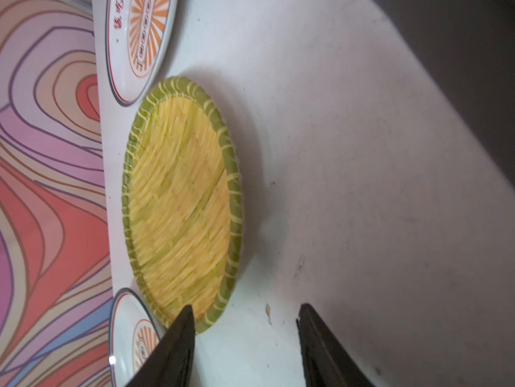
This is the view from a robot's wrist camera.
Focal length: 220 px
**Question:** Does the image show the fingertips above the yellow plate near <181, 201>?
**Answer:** No

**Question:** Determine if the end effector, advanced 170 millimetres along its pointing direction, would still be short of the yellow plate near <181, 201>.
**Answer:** No

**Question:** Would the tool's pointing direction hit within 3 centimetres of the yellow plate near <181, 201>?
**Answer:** No

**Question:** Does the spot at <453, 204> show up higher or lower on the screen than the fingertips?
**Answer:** Higher

